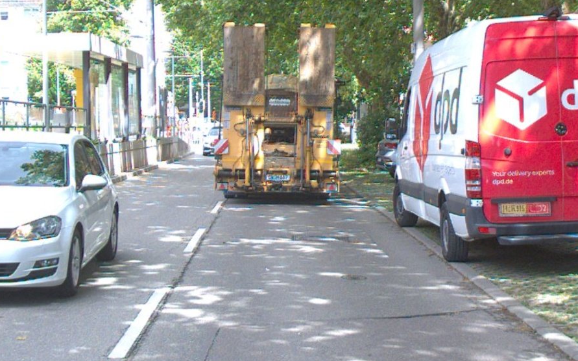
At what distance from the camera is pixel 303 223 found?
17.1 m

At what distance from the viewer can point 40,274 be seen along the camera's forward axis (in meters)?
9.48

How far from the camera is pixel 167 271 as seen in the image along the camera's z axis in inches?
447

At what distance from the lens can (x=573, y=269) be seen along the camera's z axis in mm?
11136

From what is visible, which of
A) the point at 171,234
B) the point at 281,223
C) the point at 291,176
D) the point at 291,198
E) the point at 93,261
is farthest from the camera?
the point at 291,198

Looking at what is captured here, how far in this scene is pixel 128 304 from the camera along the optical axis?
926 centimetres

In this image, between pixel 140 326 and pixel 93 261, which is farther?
pixel 93 261

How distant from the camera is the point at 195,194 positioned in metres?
24.5

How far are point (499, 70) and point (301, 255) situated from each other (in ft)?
11.5

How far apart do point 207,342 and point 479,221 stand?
413 cm

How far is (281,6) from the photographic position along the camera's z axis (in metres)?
30.8

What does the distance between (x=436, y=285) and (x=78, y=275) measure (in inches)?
138

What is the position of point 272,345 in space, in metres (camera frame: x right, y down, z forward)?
(-0.11, 1.10, 7.42)

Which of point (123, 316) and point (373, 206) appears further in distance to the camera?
point (373, 206)

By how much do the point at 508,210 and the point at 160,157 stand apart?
3191 centimetres

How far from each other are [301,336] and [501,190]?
3.76m

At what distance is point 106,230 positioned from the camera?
1124cm

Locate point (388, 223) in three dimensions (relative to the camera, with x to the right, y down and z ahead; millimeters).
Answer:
(1622, 669, 17177)

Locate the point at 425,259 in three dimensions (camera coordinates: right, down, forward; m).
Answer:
(1.62, 0.90, 12.53)

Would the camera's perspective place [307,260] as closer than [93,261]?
No

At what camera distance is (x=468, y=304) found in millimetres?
9316

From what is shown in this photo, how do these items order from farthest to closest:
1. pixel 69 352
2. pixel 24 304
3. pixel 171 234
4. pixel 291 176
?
pixel 291 176, pixel 171 234, pixel 24 304, pixel 69 352

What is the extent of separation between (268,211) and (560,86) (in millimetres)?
9556
